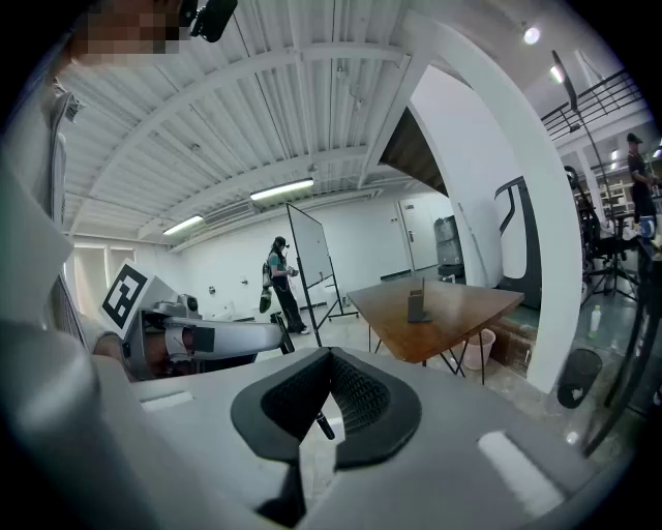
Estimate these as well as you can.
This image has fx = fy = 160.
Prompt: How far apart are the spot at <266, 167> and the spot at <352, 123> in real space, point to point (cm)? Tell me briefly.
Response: The spot at <266, 167> and the spot at <352, 123> are 149 cm apart.

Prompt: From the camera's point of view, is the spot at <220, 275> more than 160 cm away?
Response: Yes

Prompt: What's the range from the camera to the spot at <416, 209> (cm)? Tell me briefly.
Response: The camera sees the spot at <416, 209> at a depth of 382 cm.

